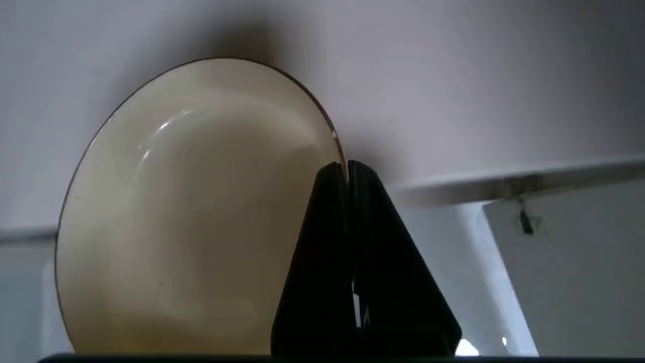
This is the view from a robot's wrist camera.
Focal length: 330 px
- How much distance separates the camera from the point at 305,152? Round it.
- 15 cm
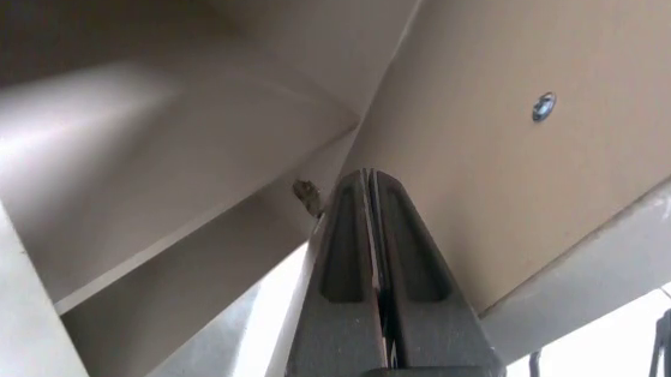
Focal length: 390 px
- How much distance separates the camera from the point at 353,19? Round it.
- 45 cm
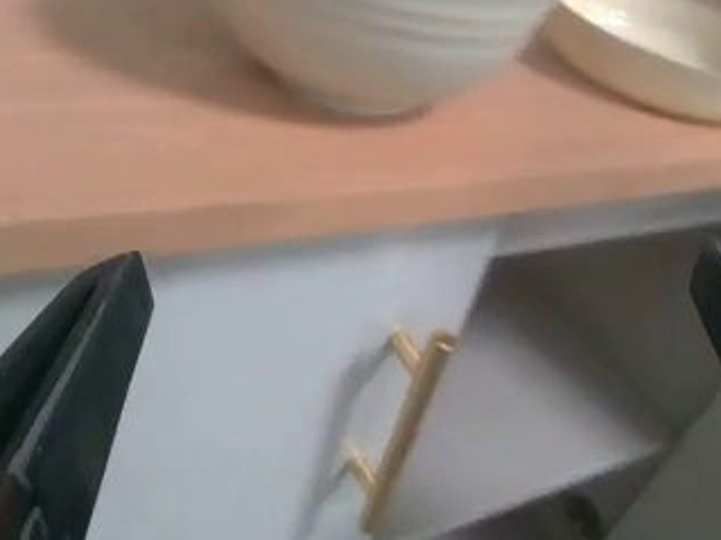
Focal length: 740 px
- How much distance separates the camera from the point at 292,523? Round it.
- 40 cm
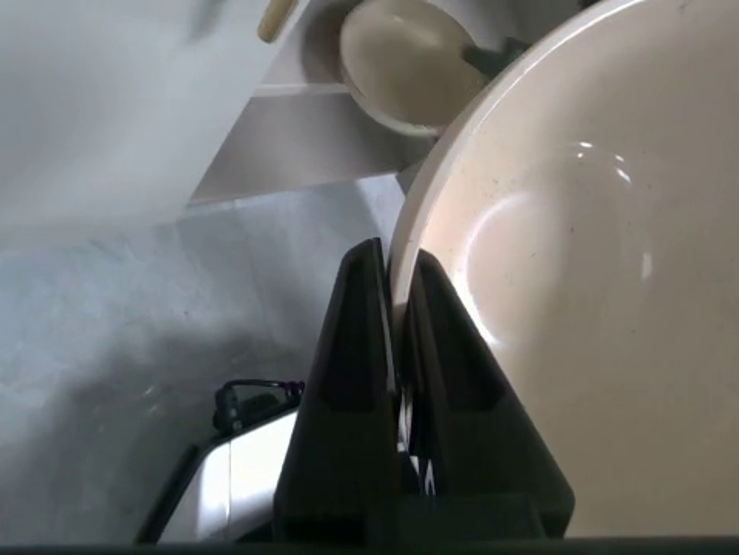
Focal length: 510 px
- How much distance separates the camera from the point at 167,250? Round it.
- 73 cm
